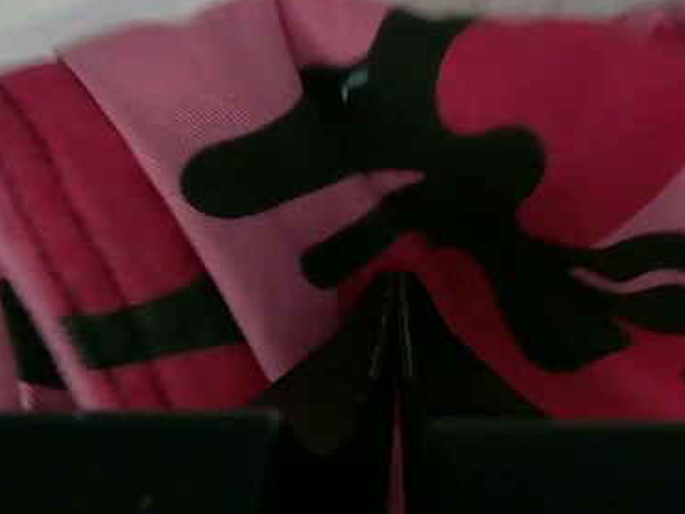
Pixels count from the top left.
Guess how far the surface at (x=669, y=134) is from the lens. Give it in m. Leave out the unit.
0.140

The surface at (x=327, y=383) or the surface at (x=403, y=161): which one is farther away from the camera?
surface at (x=403, y=161)

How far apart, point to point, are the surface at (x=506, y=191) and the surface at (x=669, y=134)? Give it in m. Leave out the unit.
0.035

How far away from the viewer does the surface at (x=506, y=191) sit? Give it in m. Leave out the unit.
0.146

